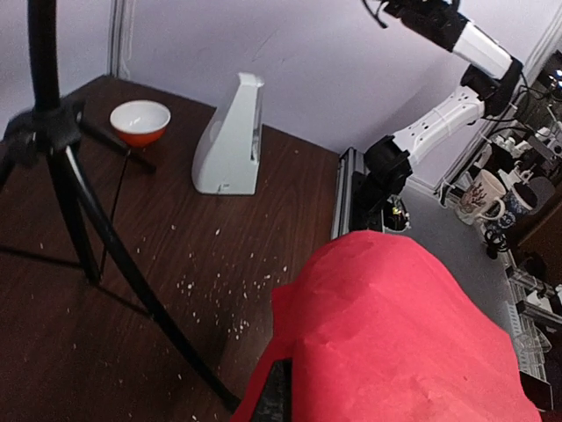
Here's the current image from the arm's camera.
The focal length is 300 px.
Input: the depth at the point at (304, 42)? (in m) Format: JSON
Output: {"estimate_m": 0.595}
Input: Check the photo: how much farther is the point at (497, 153) than the point at (409, 138)? (in m) Format: JSON
Output: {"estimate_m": 0.551}
Input: What's nearer the camera in this picture, the point at (283, 383) or the point at (238, 360)? Format: JSON
Output: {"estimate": "point at (283, 383)"}
Input: is the point at (394, 134) further away than 0.8 meters from cam
Format: JSON
Output: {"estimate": false}
Input: Work out how far the point at (502, 26) is from the camera's viewpoint. (in m) Format: JSON
Output: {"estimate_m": 0.452}
Input: Say how far the point at (502, 26) is from the point at (238, 360). (in m) Format: JSON
Output: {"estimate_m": 0.829}
